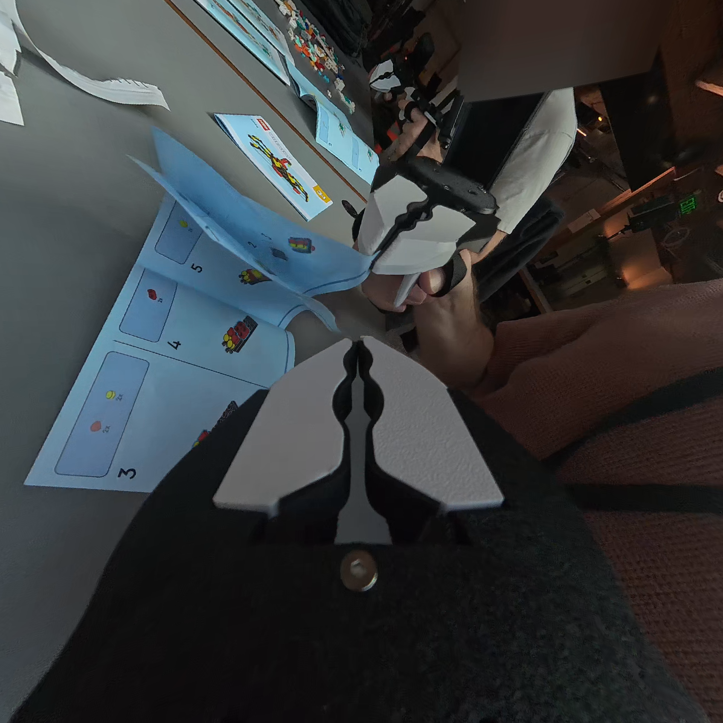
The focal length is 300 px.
In camera coordinates, the spot at <373, 18> has a depth of 3119 mm.
From where the picture was taken, the spot at <47, 415> is about 126 mm away.
The distance from the camera to the spot at <701, 75> is 3690 mm.
The spot at <126, 572> has a depth from the camera of 52 mm.
In camera coordinates, the spot at <504, 435> has a depth of 79 mm.
The direct distance between the spot at <373, 18> and the spot at <84, 365> works out to 4630 mm.
In this image, the depth of the spot at <84, 365> is roughly 135 mm.
